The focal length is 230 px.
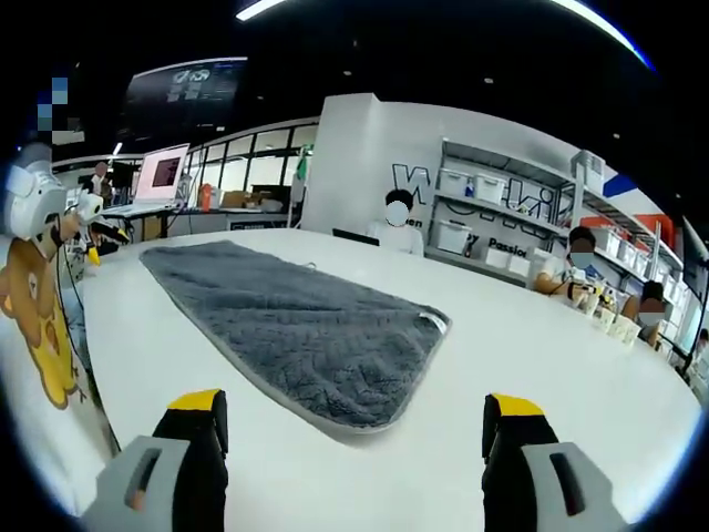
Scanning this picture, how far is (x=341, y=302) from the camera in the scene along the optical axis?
1.348ft

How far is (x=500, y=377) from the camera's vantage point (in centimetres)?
26.5

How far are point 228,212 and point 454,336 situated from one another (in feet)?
8.13

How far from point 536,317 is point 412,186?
228.5 centimetres

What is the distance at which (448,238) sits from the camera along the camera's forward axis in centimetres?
195.6

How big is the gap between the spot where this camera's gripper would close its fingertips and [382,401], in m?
0.10

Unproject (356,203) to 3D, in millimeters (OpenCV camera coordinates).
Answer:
(0, -971, 2682)

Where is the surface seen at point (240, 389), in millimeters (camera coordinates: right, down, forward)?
(-114, 104, 194)

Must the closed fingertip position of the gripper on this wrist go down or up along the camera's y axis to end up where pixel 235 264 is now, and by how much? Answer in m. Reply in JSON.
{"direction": "up", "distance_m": 0.103}

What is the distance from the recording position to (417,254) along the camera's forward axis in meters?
1.69

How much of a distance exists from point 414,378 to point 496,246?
8.133 ft

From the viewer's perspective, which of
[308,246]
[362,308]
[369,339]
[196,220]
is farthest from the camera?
[196,220]

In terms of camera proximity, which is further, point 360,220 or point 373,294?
point 360,220

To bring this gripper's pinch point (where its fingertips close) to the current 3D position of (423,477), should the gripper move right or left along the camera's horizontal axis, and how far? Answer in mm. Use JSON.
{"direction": "right", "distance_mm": 42}

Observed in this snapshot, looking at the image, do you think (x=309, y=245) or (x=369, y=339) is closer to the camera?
(x=369, y=339)

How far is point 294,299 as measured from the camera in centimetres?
37.9

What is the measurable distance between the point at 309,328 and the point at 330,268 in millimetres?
363

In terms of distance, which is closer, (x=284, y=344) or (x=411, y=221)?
(x=284, y=344)

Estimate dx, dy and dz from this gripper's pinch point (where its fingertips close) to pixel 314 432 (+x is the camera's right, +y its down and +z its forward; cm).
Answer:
(-4.7, 7.0, 3.9)

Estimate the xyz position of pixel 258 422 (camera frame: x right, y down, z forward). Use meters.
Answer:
(-0.084, 0.119, 0.163)

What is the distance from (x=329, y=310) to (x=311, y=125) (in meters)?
4.05

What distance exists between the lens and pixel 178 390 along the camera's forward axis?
0.532 ft

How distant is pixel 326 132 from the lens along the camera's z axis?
258.0cm

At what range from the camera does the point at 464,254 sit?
1.94 metres

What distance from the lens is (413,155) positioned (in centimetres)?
239.4

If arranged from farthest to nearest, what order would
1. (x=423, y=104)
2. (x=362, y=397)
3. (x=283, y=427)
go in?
(x=423, y=104)
(x=362, y=397)
(x=283, y=427)

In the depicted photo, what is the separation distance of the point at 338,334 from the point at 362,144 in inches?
110.10
